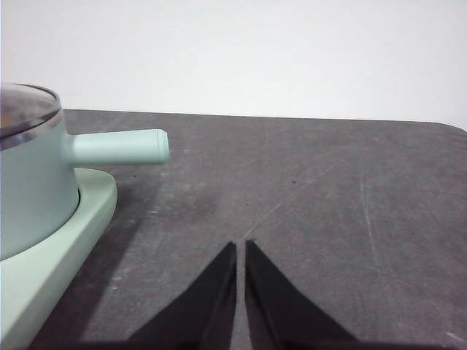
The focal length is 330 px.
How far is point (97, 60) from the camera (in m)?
0.684
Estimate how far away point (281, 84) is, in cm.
69.7
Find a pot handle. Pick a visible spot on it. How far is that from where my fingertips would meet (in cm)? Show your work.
Where the fingertips would meet: pixel (241, 252), depth ≈ 12.3 cm
Pot handle: pixel (136, 146), depth ≈ 27.8 cm
Ahead = object depth - fingertip depth = 27.8 - 12.3 = 15.5 cm
Right of the fingertips ≈ -8.8 cm
Down from the fingertips ≈ -5.3 cm
Straight-line distance = √(ahead² + right² + down²) = √(15.5² + (-8.8)² + (-5.3)²) = 18.6 cm
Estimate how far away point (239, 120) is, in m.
0.700
